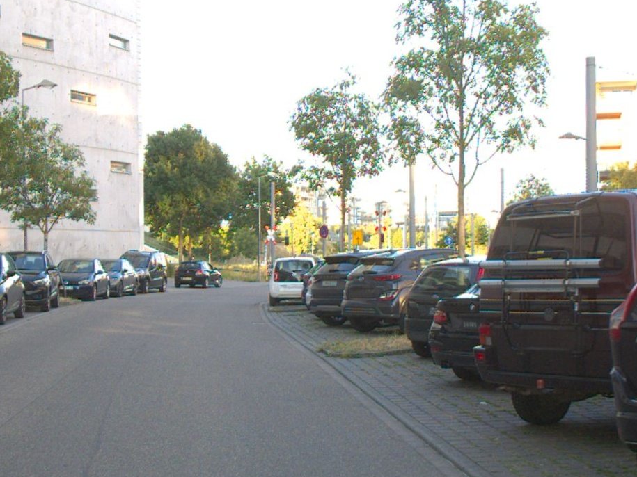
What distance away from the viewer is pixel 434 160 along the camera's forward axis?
20002mm

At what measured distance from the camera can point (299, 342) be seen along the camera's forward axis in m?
20.7

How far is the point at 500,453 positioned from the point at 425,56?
1258 centimetres

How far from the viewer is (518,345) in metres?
9.74

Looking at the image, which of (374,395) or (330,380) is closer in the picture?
(374,395)

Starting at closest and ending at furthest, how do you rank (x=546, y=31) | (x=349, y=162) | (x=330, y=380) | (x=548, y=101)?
(x=330, y=380), (x=546, y=31), (x=548, y=101), (x=349, y=162)

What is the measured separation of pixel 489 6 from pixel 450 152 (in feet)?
8.08

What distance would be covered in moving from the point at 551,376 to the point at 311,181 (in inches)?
994

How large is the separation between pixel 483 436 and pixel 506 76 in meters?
10.4

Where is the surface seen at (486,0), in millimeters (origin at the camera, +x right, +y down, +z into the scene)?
(2960, -4012, 20278)

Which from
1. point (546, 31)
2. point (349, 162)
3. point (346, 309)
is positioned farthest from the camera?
point (349, 162)

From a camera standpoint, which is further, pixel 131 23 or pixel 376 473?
pixel 131 23

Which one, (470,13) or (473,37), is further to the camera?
(470,13)

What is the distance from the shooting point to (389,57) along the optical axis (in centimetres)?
2057

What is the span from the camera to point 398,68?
20.5m

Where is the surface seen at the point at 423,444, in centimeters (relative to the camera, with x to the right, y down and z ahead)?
(88, 166, 957)

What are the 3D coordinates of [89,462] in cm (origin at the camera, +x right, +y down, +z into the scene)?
(-172, 161, 834)

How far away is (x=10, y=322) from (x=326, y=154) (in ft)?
40.9

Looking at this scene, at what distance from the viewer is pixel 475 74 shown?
19.2 meters

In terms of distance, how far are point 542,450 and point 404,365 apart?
655cm

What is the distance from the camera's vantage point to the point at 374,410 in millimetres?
11491

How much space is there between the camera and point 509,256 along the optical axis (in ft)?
31.8

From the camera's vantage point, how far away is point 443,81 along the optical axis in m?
19.0
